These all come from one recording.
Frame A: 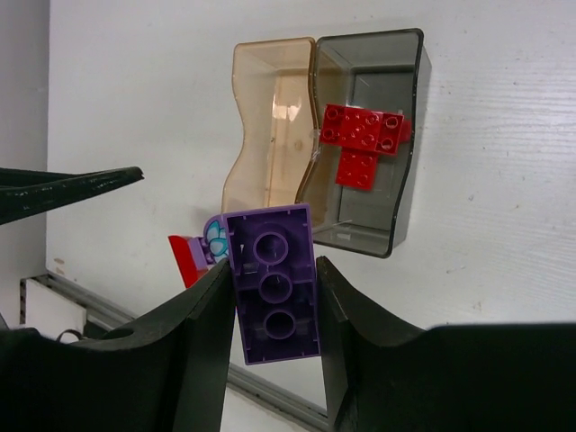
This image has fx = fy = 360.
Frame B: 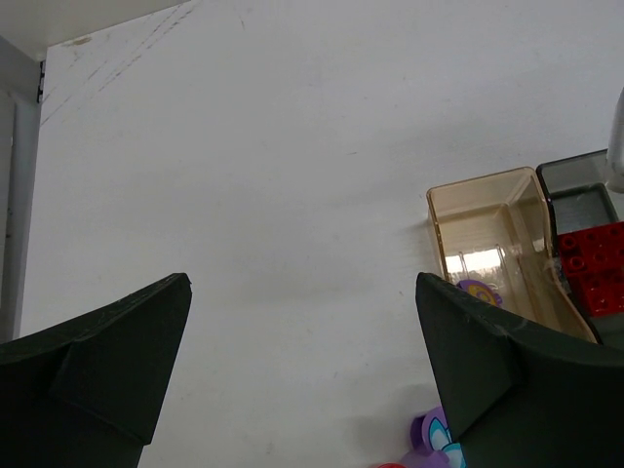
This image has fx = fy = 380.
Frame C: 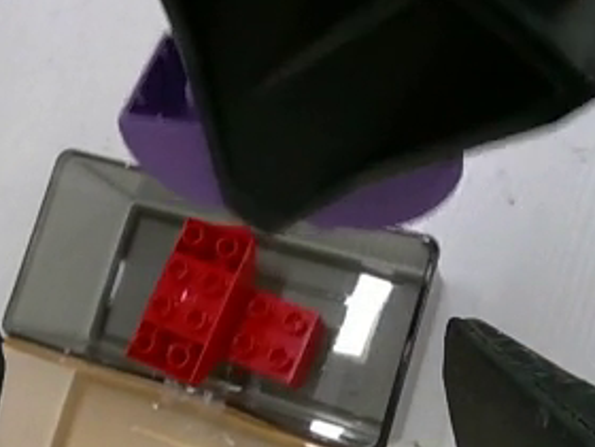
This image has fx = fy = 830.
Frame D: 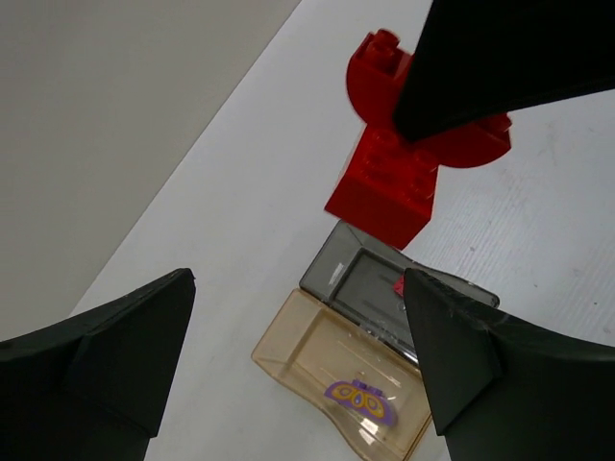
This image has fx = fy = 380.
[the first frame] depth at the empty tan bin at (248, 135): 34.0 centimeters
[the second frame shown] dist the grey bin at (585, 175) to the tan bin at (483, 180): 9.5 centimeters
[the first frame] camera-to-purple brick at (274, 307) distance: 13.4 centimeters
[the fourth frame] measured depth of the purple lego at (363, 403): 32.4 centimeters
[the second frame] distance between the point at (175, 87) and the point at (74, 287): 26.2 centimeters
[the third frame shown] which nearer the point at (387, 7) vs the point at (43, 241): the point at (387, 7)
